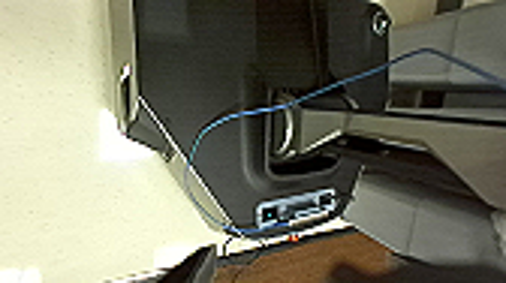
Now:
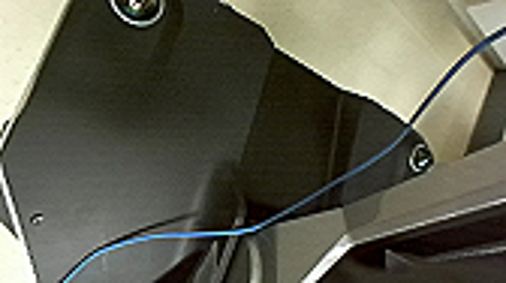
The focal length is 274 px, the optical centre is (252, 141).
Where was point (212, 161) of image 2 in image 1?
[241, 65]
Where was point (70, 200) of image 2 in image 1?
[178, 107]
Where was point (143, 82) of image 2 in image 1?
[186, 29]
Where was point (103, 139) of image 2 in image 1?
[180, 70]
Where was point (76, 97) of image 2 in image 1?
[157, 50]
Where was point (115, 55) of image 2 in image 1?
[166, 16]
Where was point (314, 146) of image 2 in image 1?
[301, 39]
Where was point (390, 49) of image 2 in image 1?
out of view
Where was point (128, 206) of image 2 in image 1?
[206, 103]
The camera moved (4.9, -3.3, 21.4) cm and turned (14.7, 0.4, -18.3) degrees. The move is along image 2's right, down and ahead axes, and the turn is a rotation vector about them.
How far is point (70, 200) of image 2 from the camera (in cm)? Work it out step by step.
Match in image 1: (178, 107)
Lens distortion: small
Corrected for the turn = (178, 107) rotated by (-14.7, -0.4, 18.3) degrees = (180, 155)
Shift in x = 180 - 70 = 110 px
Pixels from centre = 180 - 252 = -72 px
Depth = (focal length × move right - pixels from centre × move ahead) / shift = (274 × 4.9 - (-72) × 21.4) / 110 = (1342.6 - (-1540.8)) / 110 = 2883.4 / 110 = 26.2 cm
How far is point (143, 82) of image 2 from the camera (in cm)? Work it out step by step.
Match in image 1: (186, 29)
Lens distortion: small
Corrected for the turn = (186, 29) rotated by (-14.7, -0.4, 18.3) degrees = (214, 90)
Shift in x = 214 - 143 = 71 px
Pixels from centre = 214 - 252 = -38 px
Depth = (focal length × move right - pixels from centre × move ahead) / shift = (274 × 4.9 - (-38) × 21.4) / 71 = (1342.6 - (-813.2)) / 71 = 2155.8 / 71 = 30.4 cm
